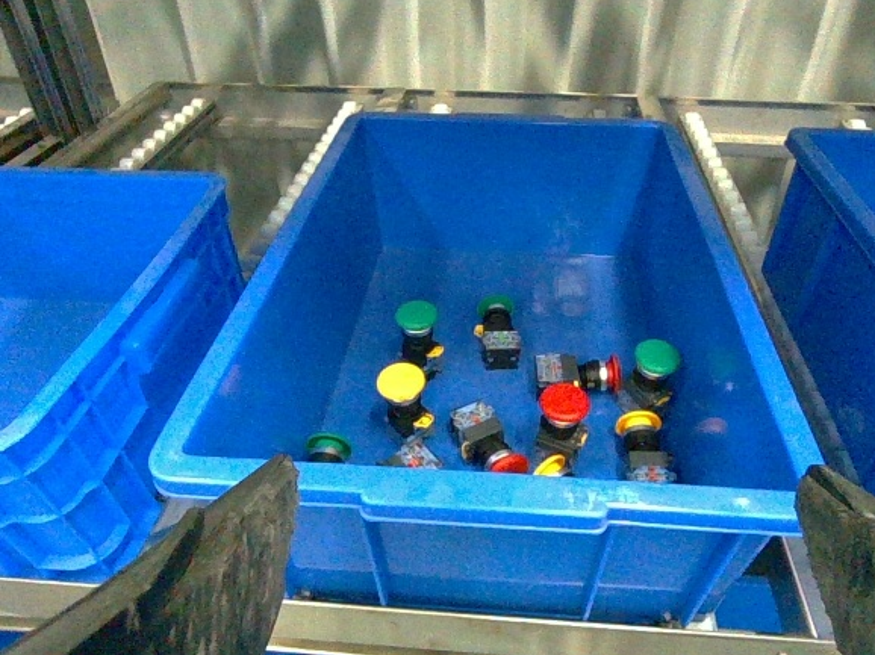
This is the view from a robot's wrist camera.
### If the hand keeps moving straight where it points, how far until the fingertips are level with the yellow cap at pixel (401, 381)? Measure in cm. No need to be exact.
36 cm

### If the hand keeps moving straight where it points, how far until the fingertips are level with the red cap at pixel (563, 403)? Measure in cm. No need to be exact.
33 cm

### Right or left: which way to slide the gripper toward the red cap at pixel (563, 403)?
Right

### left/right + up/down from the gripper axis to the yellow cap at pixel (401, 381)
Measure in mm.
Left: 78 mm, down: 219 mm

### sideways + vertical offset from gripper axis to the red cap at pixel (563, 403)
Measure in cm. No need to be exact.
Right: 6 cm, down: 22 cm

